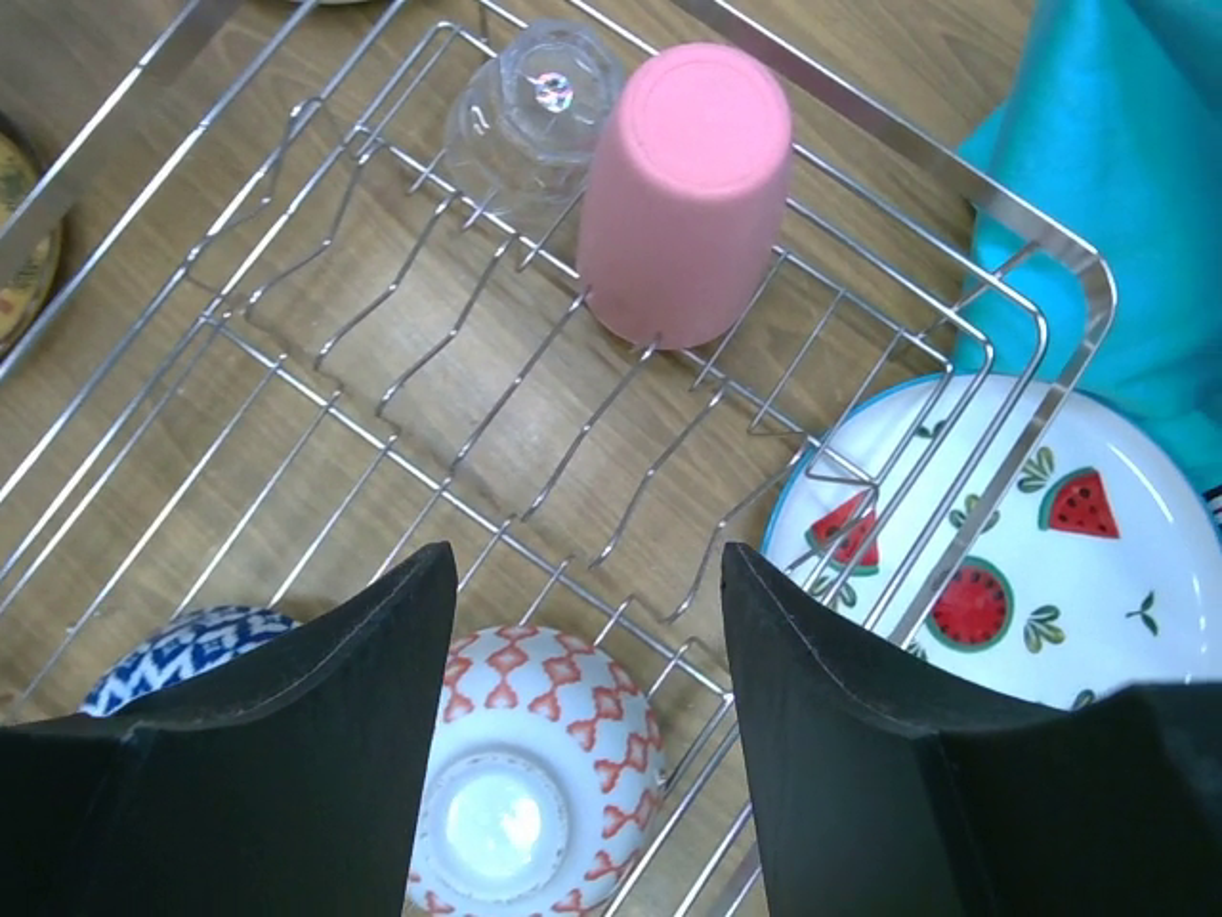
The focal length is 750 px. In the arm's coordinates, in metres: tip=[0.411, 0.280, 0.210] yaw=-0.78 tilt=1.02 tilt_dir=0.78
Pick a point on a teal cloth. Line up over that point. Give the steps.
Teal cloth: pixel (1104, 134)
Where the gripper would land: (598, 570)
Gap right in the image ≈ 0.173 m
Gap up in the image ≈ 0.142 m
Image right, in the arm's axes = (cos(yaw), sin(yaw)) = (cos(-0.78), sin(-0.78)) = (0.711, -0.703)
Image up, in the arm's axes = (-sin(yaw), cos(yaw)) = (0.703, 0.711)
Move = gap right × image right + gap up × image up = 0.173 × (0.711, -0.703) + 0.142 × (0.703, 0.711) = (0.223, -0.021) m
Goal = tip + move = (0.411, 0.280) + (0.223, -0.021) = (0.634, 0.259) m
Distance to move = √(0.223² + (-0.021)²) = 0.224 m
Lined up before the move (within 0.02 m)? 0.224 ≥ 0.02, so no
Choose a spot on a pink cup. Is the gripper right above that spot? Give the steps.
Pink cup: pixel (690, 170)
Where the gripper would land: (598, 570)
Gap right in the image ≈ 0.030 m
Gap up in the image ≈ 0.114 m
Image right, in the arm's axes = (cos(yaw), sin(yaw)) = (cos(-0.78), sin(-0.78)) = (0.711, -0.703)
Image up, in the arm's axes = (-sin(yaw), cos(yaw)) = (0.703, 0.711)
Move = gap right × image right + gap up × image up = 0.030 × (0.711, -0.703) + 0.114 × (0.703, 0.711) = (0.101, 0.060) m
Goal = tip + move = (0.411, 0.280) + (0.101, 0.060) = (0.512, 0.340) m
Distance to move = √(0.101² + 0.060²) = 0.117 m
Lined up (within 0.02 m)? 0.117 ≥ 0.02, so no
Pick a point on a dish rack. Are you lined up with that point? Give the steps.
Dish rack: pixel (358, 373)
Where the gripper would land: (598, 570)
Gap right in the image ≈ -0.111 m
Gap up in the image ≈ 0.091 m
Image right, in the arm's axes = (cos(yaw), sin(yaw)) = (cos(-0.78), sin(-0.78)) = (0.711, -0.703)
Image up, in the arm's axes = (-sin(yaw), cos(yaw)) = (0.703, 0.711)
Move = gap right × image right + gap up × image up = -0.111 × (0.711, -0.703) + 0.091 × (0.703, 0.711) = (-0.015, 0.143) m
Goal = tip + move = (0.411, 0.280) + (-0.015, 0.143) = (0.396, 0.423) m
Distance to move = √((-0.015)² + 0.143²) = 0.144 m
Lined up (within 0.02 m)? 0.144 ≥ 0.02, so no
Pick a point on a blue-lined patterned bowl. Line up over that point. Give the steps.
Blue-lined patterned bowl: pixel (201, 640)
Where the gripper would land: (598, 570)
Gap right in the image ≈ -0.147 m
Gap up in the image ≈ -0.026 m
Image right, in the arm's axes = (cos(yaw), sin(yaw)) = (cos(-0.78), sin(-0.78)) = (0.711, -0.703)
Image up, in the arm's axes = (-sin(yaw), cos(yaw)) = (0.703, 0.711)
Move = gap right × image right + gap up × image up = -0.147 × (0.711, -0.703) + (-0.026) × (0.703, 0.711) = (-0.123, 0.085) m
Goal = tip + move = (0.411, 0.280) + (-0.123, 0.085) = (0.288, 0.365) m
Distance to move = √((-0.123)² + 0.085²) = 0.150 m
Lined up before the move (within 0.02 m)? 0.150 ≥ 0.02, so no
